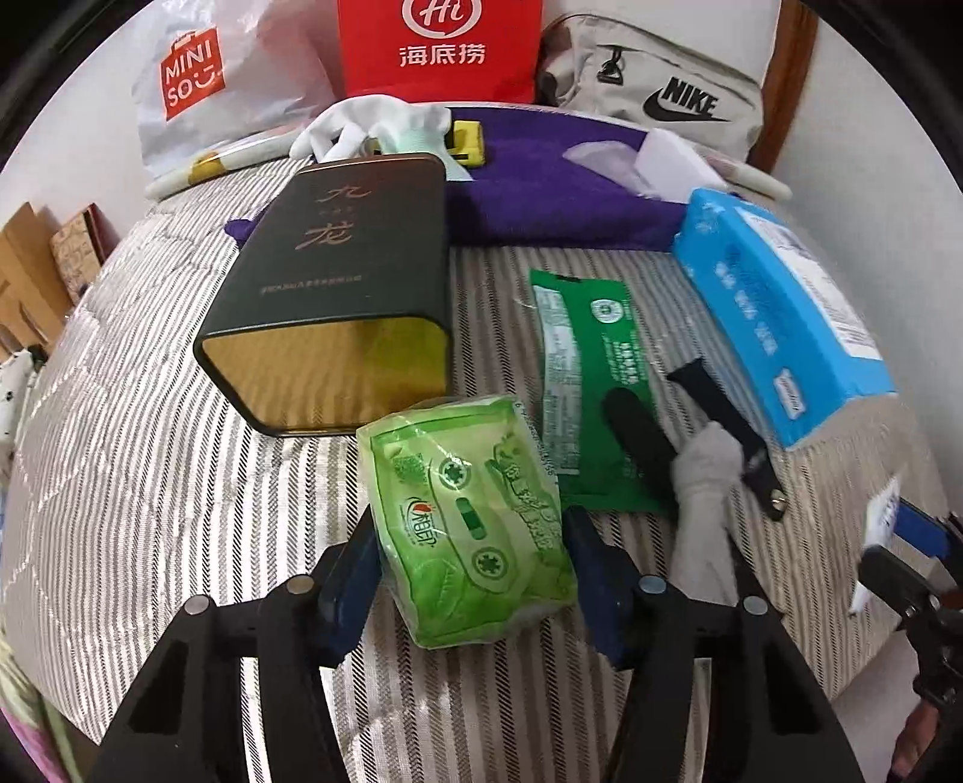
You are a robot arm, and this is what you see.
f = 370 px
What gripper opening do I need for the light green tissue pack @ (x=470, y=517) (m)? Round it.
approx. 0.05 meters
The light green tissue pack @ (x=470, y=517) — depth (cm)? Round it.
approx. 10 centimeters
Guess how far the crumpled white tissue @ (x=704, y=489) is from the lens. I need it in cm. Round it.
approx. 11 centimeters
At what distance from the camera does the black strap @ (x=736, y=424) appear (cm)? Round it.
approx. 15 centimeters
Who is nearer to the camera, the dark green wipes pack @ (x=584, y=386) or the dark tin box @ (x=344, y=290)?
the dark tin box
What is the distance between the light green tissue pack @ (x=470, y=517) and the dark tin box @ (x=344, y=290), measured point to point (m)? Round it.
approx. 0.07 meters
